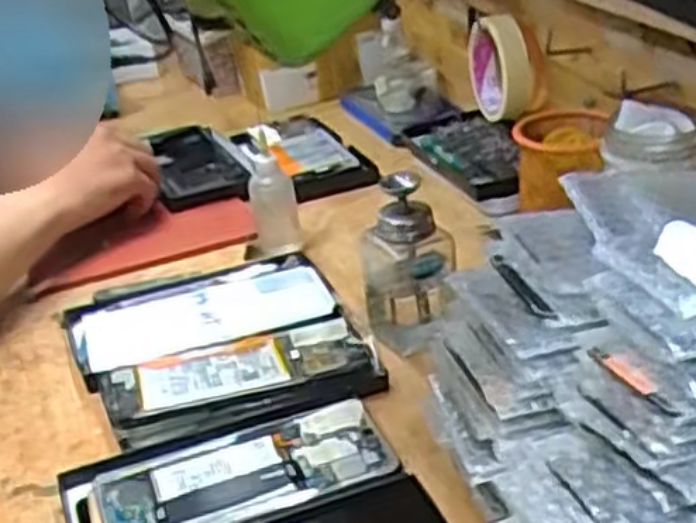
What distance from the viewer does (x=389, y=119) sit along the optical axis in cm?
105.5

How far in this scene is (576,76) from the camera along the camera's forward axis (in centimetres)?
80.8

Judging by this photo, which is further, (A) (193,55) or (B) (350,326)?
(A) (193,55)

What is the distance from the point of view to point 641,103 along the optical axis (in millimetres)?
665

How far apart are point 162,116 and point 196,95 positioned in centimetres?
5.5

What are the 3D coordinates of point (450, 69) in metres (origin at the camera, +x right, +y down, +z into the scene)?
(0.113, -0.208, 1.046)

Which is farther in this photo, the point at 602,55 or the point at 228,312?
the point at 602,55

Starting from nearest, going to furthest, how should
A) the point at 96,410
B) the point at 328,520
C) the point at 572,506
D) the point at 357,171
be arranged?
the point at 572,506
the point at 328,520
the point at 96,410
the point at 357,171

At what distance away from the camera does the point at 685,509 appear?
1.168 feet

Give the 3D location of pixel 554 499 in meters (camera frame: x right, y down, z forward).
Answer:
(0.088, 0.102, 0.388)

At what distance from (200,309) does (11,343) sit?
0.140 m

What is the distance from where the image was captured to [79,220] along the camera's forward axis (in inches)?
31.13

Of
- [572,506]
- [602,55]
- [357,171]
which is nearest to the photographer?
[572,506]

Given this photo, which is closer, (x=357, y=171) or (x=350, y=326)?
(x=350, y=326)

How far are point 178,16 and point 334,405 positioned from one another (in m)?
0.701

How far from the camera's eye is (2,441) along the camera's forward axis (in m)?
0.608

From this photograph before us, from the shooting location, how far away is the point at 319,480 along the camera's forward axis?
20.59 inches

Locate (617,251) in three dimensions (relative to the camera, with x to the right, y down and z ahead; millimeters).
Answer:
(125, -5, 427)

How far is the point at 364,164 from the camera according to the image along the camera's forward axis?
93.2 cm

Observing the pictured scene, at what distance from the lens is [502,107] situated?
0.909 m

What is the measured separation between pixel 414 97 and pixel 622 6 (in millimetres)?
423

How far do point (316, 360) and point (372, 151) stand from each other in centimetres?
40.7

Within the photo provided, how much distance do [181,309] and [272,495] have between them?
8.42 inches
